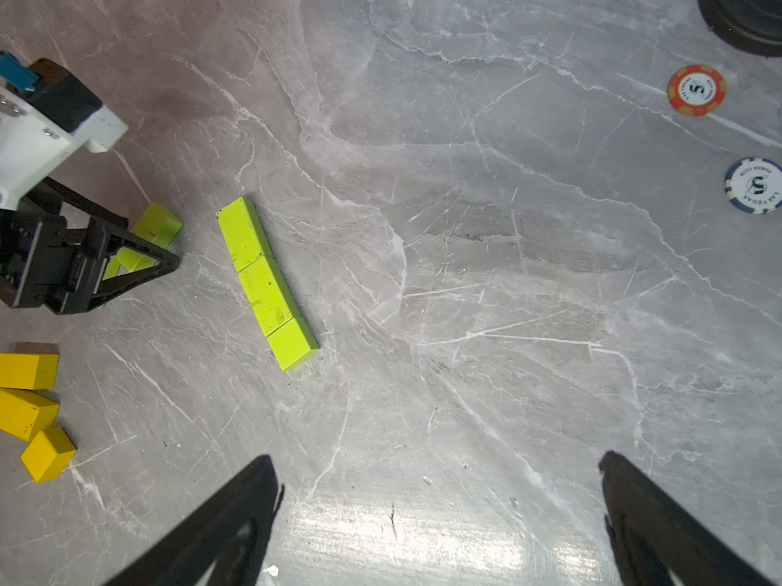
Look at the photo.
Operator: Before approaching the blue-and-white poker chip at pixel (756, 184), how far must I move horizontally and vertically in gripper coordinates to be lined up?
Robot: 232 mm to the right / 43 mm up
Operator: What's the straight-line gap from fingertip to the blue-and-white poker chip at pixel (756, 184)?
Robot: 301 mm
